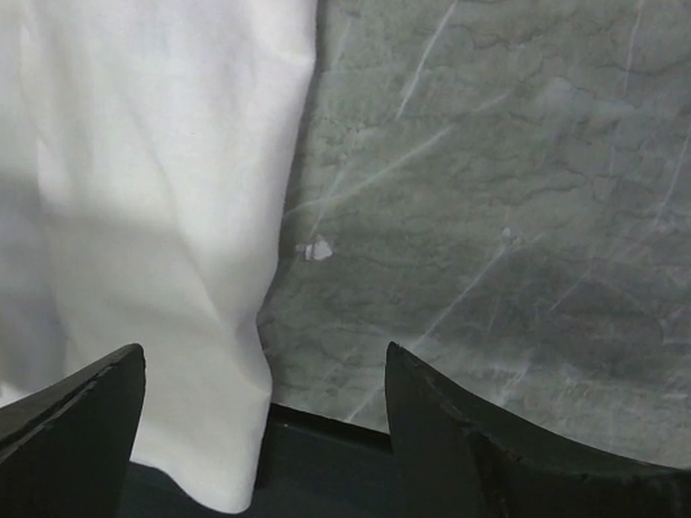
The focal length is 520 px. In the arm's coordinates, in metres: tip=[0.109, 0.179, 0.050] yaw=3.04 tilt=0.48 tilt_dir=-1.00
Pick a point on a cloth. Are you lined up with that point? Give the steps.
Cloth: at (73, 149)
Where the gripper would land: (304, 292)
Offset right in the image ≈ -0.086 m
Offset up in the image ≈ 0.046 m
Image right, in the arm's axes = (cos(yaw), sin(yaw)) = (cos(3.04), sin(3.04)) = (-0.995, 0.101)
Image up, in the arm's axes = (-sin(yaw), cos(yaw)) = (-0.101, -0.995)
Move = offset right * image right + offset up * image up = -0.086 * (-0.995, 0.101) + 0.046 * (-0.101, -0.995) = (0.081, -0.054) m
New position = tip + move = (0.109, 0.179) + (0.081, -0.054) = (0.190, 0.125) m
Length of the move = sqrt(0.081^2 + (-0.054)^2) = 0.097 m
Lined up (within 0.02 m)? 0.097 >= 0.02, so no
